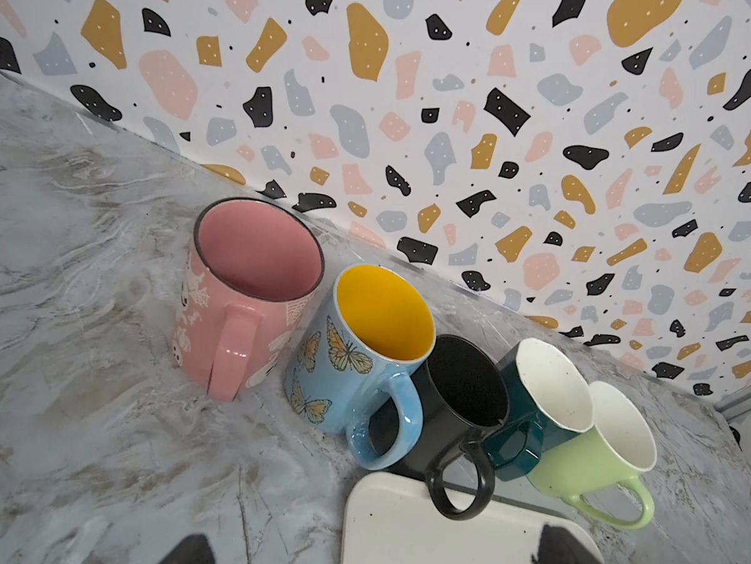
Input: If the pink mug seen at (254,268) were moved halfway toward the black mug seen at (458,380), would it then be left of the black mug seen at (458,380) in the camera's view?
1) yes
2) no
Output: 1
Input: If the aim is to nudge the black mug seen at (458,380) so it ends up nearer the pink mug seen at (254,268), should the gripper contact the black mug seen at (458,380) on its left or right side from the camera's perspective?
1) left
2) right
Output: 2
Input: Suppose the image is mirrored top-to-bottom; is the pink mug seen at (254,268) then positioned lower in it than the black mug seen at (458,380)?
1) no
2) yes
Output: 2
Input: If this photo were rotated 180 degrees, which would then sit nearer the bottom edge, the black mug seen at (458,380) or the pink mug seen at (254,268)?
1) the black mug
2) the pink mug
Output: 2
